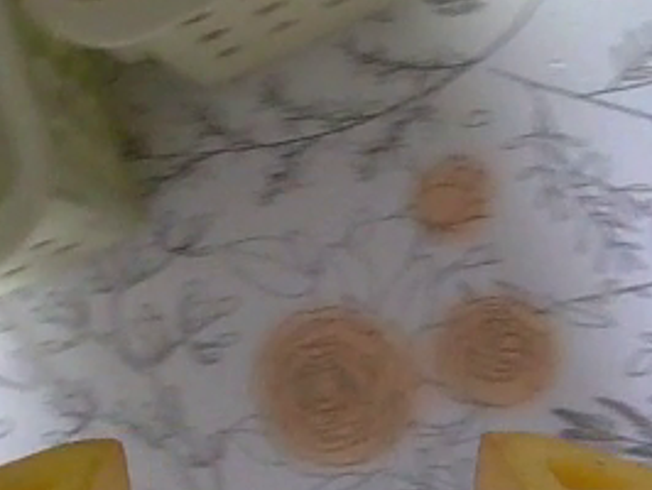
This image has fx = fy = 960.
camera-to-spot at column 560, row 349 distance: 23.5 cm
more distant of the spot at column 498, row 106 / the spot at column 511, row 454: the spot at column 498, row 106
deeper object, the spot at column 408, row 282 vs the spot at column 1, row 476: the spot at column 408, row 282
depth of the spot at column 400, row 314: 24.2 cm
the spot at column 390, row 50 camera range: 24.9 cm
